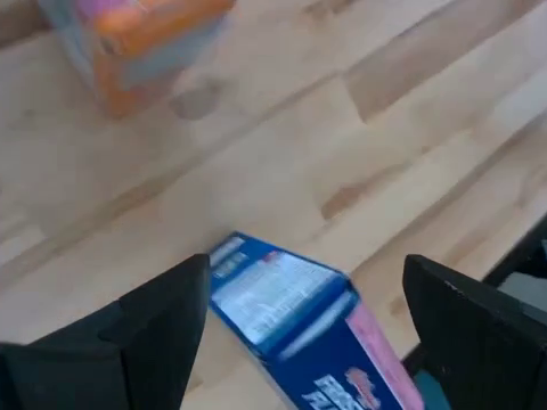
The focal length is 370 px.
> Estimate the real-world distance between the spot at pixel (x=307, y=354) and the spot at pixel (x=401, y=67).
0.242 metres
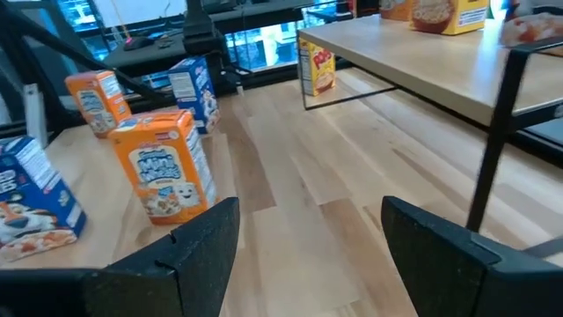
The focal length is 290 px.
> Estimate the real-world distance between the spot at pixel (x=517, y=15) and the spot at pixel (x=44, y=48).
0.809 metres
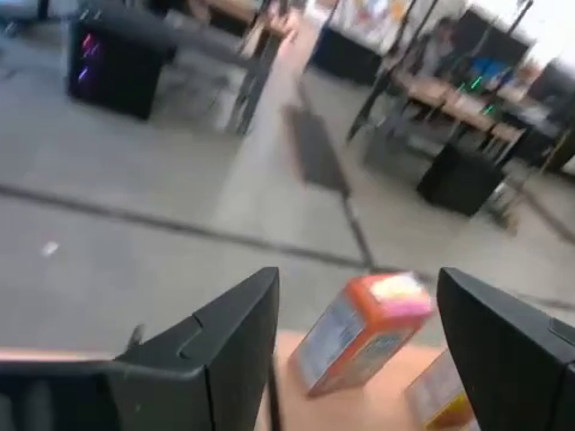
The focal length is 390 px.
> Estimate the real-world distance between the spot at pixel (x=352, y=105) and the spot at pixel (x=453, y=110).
1.789 metres
